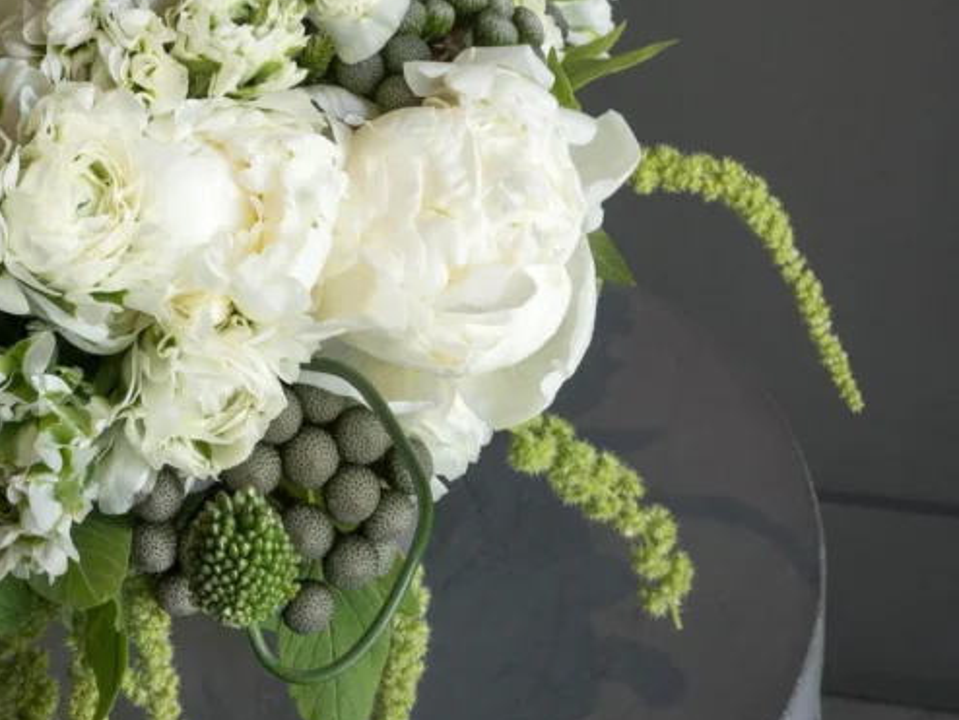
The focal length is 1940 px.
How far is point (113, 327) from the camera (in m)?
0.555
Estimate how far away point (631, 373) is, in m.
0.811
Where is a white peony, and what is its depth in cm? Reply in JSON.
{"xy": [472, 247], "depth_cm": 55.4}
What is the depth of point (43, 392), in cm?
53.5
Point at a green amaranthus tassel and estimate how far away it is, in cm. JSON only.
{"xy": [763, 229], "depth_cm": 68.3}
